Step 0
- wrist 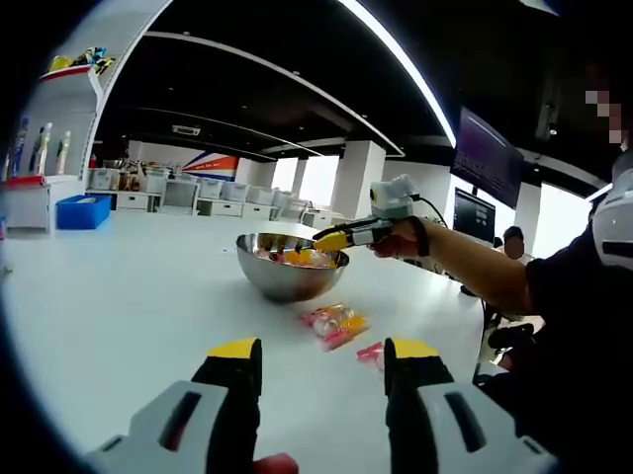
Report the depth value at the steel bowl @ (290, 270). roughly 0.27 metres
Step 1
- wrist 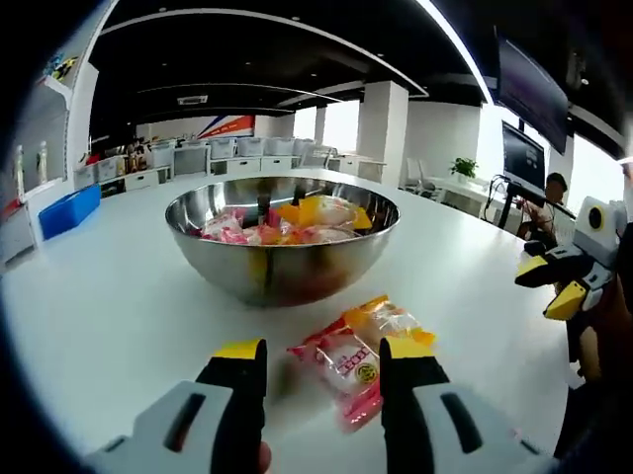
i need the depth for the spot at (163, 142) roughly 1.43 metres
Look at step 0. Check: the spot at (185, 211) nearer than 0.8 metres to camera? no
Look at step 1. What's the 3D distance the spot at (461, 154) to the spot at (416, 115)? roughly 1.48 metres
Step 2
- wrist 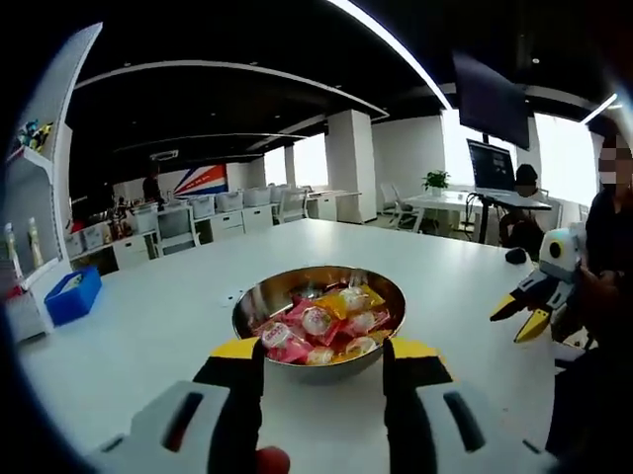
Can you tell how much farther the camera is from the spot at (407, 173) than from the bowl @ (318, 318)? roughly 4.19 metres
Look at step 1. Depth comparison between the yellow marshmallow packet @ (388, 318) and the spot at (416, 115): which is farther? the spot at (416, 115)
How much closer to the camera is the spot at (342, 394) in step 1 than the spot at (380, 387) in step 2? 0.09 metres
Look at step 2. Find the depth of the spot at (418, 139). roughly 4.03 metres
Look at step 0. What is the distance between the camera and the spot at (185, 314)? roughly 0.22 metres
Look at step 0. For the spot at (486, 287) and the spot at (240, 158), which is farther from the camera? the spot at (240, 158)
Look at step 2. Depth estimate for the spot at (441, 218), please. roughly 2.41 metres
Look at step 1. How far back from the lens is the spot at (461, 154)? roughly 3.48 metres
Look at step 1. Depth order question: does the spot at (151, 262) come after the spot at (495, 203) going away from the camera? no
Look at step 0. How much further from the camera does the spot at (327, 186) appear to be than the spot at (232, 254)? roughly 4.84 metres
